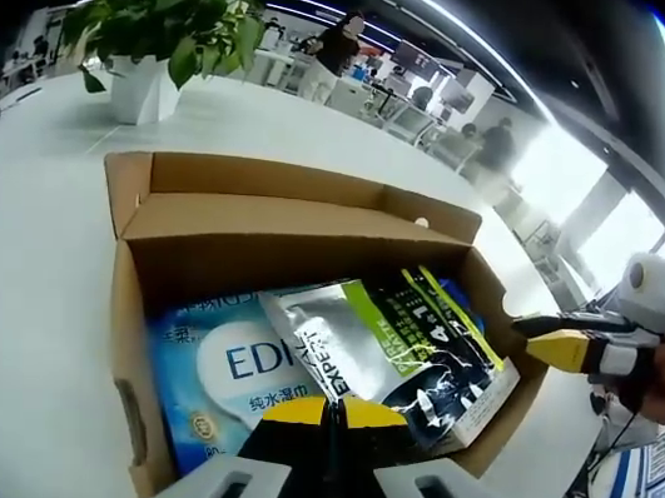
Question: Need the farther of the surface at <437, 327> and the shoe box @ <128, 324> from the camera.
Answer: The surface at <437, 327>.

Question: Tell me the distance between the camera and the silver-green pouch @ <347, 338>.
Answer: 0.139 m.

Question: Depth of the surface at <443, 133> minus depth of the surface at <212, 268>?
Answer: 2.585 m.

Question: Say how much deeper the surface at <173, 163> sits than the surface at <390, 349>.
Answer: 0.068 m.

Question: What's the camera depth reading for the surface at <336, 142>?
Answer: 0.578 m.

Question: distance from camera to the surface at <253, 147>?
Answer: 0.398 m.

